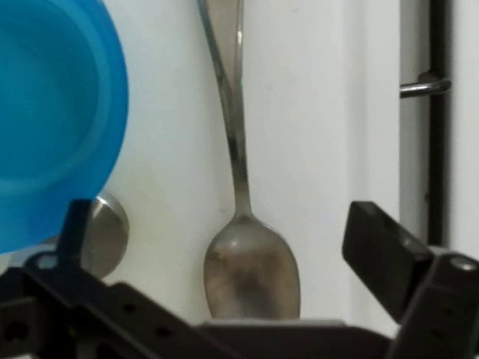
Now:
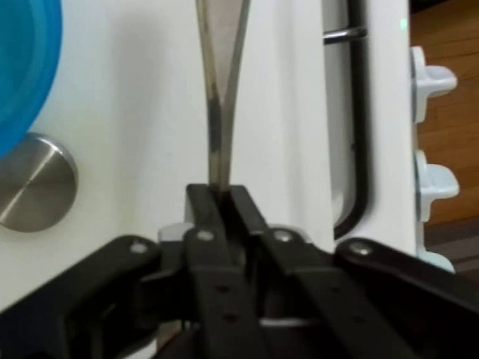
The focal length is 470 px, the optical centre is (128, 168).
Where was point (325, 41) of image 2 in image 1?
[402, 94]
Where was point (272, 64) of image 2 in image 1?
[341, 122]
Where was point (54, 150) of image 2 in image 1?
[102, 203]
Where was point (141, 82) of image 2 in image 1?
[197, 137]
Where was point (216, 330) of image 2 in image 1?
on the gripper
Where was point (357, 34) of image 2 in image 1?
[439, 88]
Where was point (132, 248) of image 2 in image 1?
on the gripper
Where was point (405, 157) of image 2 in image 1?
out of view
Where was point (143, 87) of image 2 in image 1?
[199, 143]
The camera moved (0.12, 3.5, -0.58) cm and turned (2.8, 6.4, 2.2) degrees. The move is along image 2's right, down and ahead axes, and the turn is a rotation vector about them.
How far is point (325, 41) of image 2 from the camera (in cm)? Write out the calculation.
In image 1: (402, 94)
Lens distortion: small
Corrected for the turn = (402, 94) rotated by (-2.8, -6.4, -2.2) degrees = (332, 112)
Disparity in y = 112 - 41 = 71 px
Pixels from centre = 112 - 168 = -56 px
Depth = (focal length * move down - pixels from centre * move ahead) / disparity = (470 * 3.5 - (-56) * (-0.58)) / 71 = (1645 - 32.48) / 71 = 1612.52 / 71 = 22.7 cm
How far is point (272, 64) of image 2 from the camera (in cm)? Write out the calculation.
In image 1: (341, 122)
Lens distortion: small
Corrected for the turn = (341, 122) rotated by (-2.8, -6.4, -2.2) degrees = (278, 140)
Disparity in y = 140 - 64 = 76 px
Pixels from centre = 140 - 168 = -28 px
Depth = (focal length * move down - pixels from centre * move ahead) / disparity = (470 * 3.5 - (-28) * (-0.58)) / 76 = (1645 - 16.24) / 76 = 1628.76 / 76 = 21.4 cm
